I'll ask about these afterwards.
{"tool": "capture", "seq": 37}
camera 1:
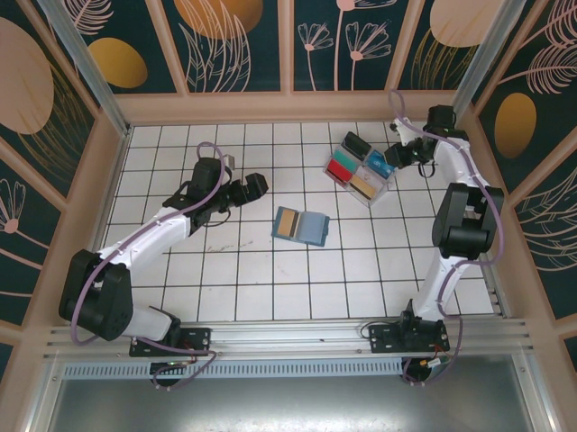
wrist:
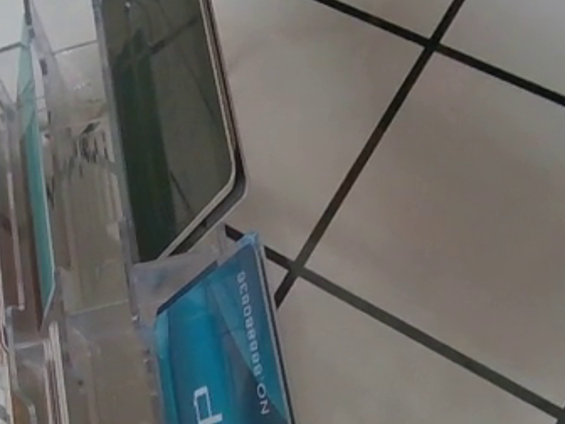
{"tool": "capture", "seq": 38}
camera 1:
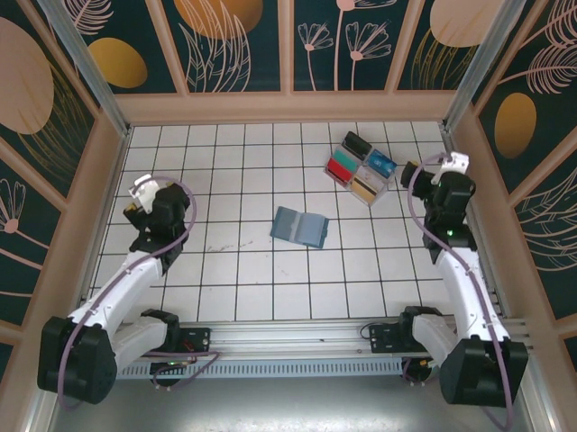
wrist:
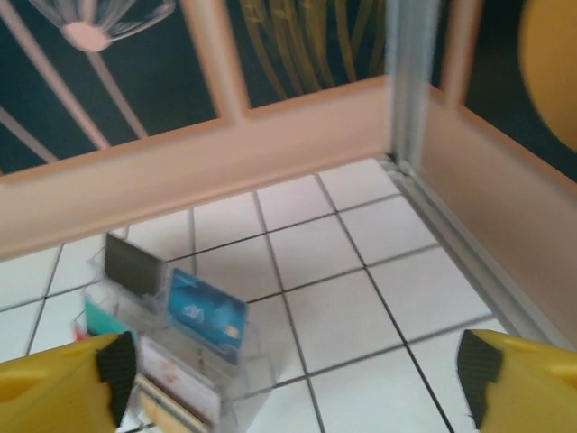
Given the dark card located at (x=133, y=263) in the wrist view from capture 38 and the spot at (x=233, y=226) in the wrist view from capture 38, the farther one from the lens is the spot at (x=233, y=226) in the wrist view from capture 38.
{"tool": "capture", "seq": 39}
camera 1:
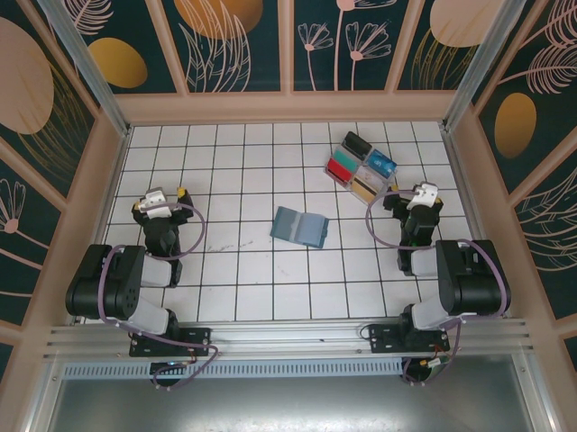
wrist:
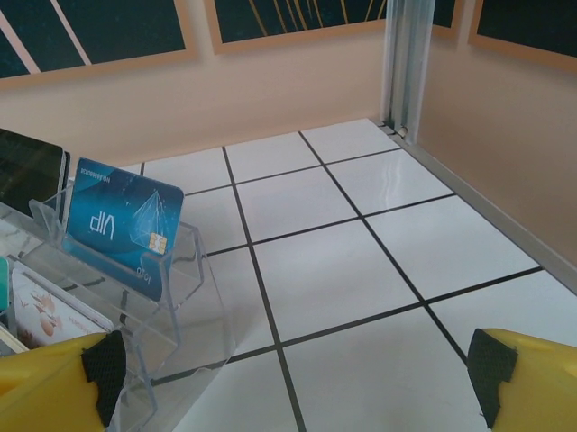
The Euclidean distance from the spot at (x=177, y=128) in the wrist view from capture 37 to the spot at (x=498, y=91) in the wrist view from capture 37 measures 15 centimeters.
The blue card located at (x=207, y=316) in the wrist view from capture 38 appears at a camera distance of 29 centimeters.
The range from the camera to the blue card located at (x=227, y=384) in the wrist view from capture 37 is 13 centimeters.
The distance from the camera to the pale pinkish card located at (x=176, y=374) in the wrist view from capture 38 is 28 centimeters.
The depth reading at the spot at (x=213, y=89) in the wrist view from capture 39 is 44 centimeters.
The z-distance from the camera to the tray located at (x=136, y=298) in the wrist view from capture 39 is 17 centimeters.
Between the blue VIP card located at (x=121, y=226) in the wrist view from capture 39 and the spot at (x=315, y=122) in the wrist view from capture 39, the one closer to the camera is the blue VIP card located at (x=121, y=226) in the wrist view from capture 39.
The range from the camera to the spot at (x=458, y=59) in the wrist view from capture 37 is 26 centimeters.
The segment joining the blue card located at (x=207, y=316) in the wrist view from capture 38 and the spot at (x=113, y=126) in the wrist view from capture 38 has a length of 32 centimeters.
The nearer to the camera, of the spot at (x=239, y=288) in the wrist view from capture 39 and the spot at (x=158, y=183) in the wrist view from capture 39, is the spot at (x=158, y=183) in the wrist view from capture 39.
